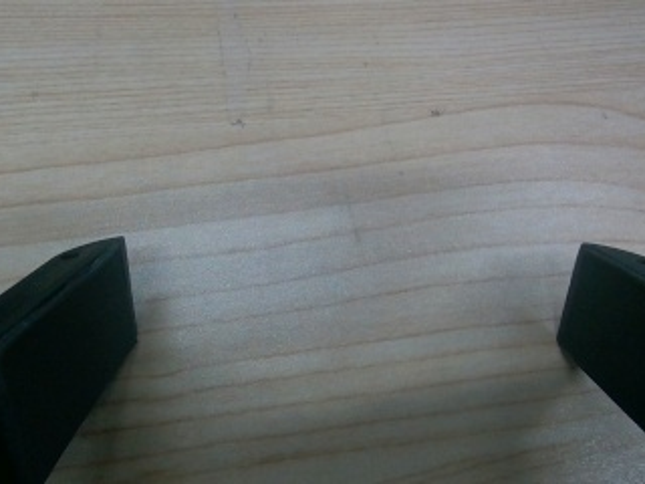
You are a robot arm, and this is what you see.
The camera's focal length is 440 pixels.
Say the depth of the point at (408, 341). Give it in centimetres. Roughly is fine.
Maybe 10 cm.

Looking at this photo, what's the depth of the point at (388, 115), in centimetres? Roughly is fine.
Roughly 13 cm from the viewpoint.

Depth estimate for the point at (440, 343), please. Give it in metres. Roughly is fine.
The camera is 0.10 m from the point at (440, 343).

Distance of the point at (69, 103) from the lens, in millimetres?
Estimated at 126 mm.

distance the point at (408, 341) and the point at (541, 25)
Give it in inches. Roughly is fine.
Best guess: 5 in.

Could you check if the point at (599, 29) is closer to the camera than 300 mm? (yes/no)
yes

